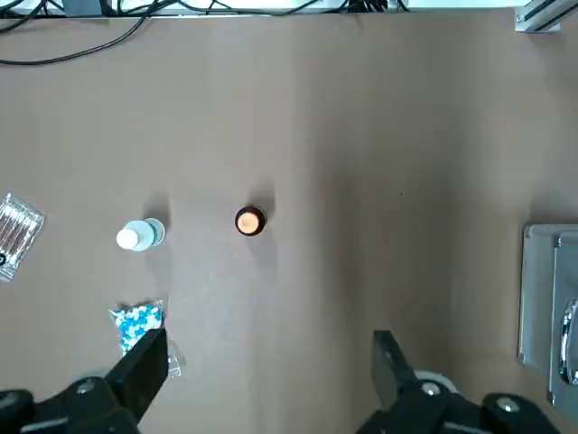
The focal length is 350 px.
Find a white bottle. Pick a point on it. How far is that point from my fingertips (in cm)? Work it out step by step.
Where the fingertips would meet: pixel (272, 335), depth ~ 15.6 cm
White bottle: pixel (145, 234), depth ~ 51.4 cm
Ahead = object depth - fingertip depth = 51.4 - 15.6 = 35.8 cm
Right of the fingertips ~ -20.5 cm
Down from the fingertips ~ -3.2 cm
Distance = sqrt(ahead**2 + right**2 + down**2) = sqrt(35.8**2 + (-20.5)**2 + (-3.2)**2) = 41.4 cm
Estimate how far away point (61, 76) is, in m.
0.57
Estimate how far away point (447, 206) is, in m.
0.60
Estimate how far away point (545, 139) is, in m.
0.60
